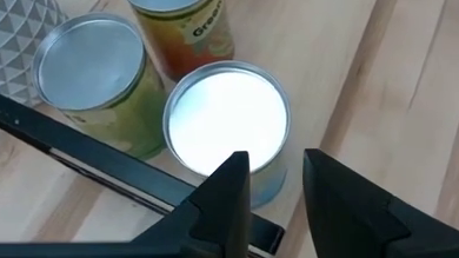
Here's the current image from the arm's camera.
what's the forward distance to the white-topped can at <227, 114> from the fingertips along the gripper's pointing direction
[cm]
Answer:
9.8 cm
The white-topped can at <227, 114>, relative to the gripper: left side or right side?
Answer:
left
